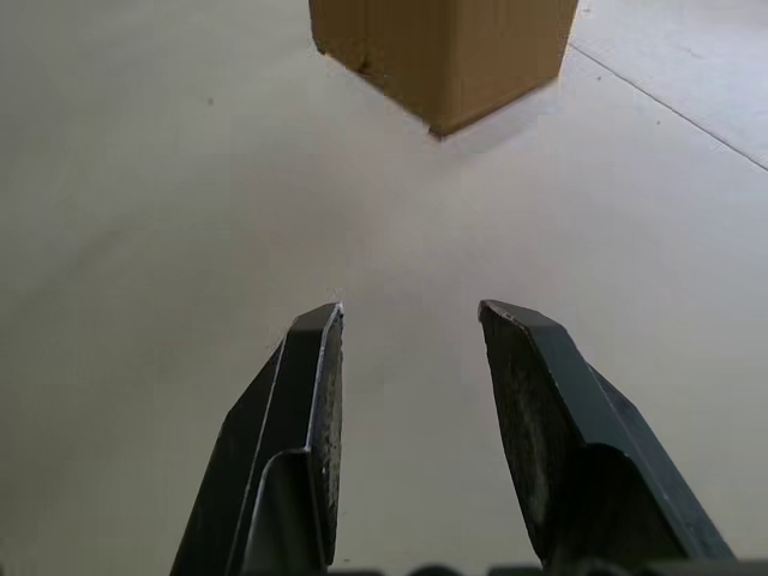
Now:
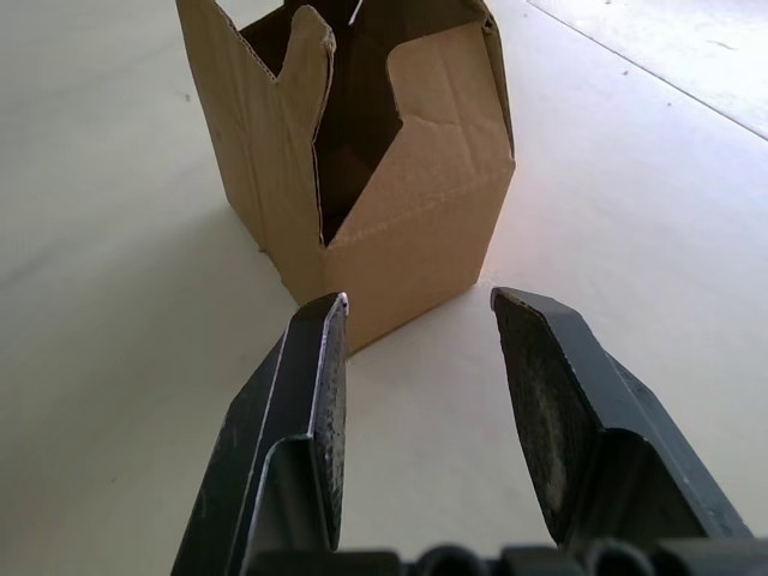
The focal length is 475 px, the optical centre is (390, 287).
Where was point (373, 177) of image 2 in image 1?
moved
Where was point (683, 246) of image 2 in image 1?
[643, 240]
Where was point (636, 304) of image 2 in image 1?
[599, 291]
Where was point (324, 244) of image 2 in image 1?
moved
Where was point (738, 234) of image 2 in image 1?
[693, 229]
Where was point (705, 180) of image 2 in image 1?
[666, 180]
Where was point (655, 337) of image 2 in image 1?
[615, 321]
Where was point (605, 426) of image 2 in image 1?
on the gripper
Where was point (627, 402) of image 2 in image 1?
on the gripper
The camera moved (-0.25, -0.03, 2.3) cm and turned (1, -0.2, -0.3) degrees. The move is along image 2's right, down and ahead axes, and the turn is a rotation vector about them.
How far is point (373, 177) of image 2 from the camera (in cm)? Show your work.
Same point in image 1: it moved, so can't triangulate
Depth by eye ≈ 12.6 cm
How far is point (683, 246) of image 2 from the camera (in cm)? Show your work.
Same point in image 1: (643, 240)
Lens distortion: small
With the camera's turn undone = (643, 240) rotated by (-1, 0.2, 0.3) degrees = (645, 250)
Disparity in x = 645 − 683 = -38 px
Pixels from centre = 645 − 390 = 255 px
Depth = (focal length × move right − pixels from centre × move ahead) / disparity = (475 × (-0.25) − 255 × 2.3) / (-38) = (-118.75 − 586.5) / (-38) = -705.25 / (-38) = 18.6 cm
